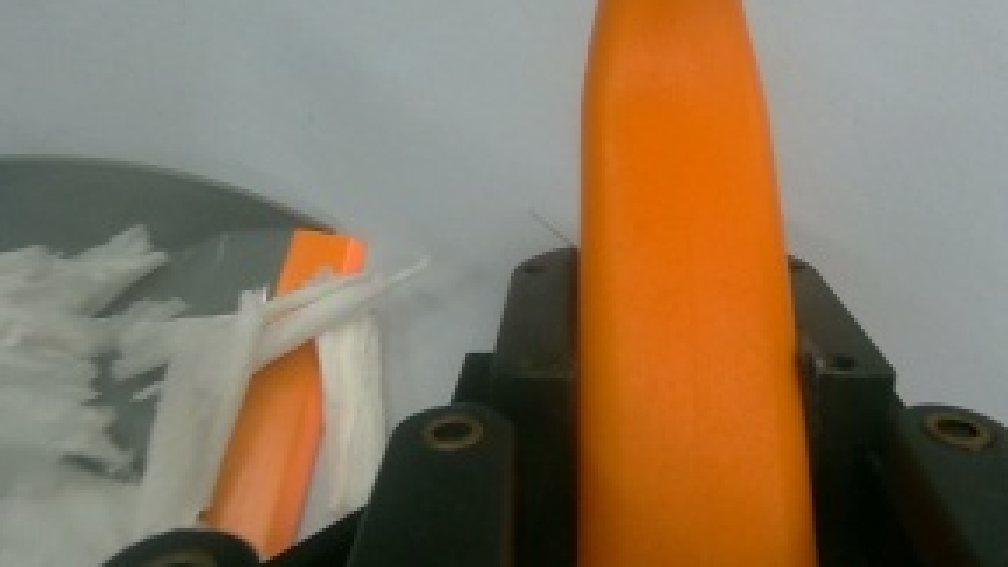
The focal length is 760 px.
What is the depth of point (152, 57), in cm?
22.7
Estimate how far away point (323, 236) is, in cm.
18.4
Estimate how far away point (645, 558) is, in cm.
7.0
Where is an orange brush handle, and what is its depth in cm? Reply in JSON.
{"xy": [698, 565], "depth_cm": 7.0}
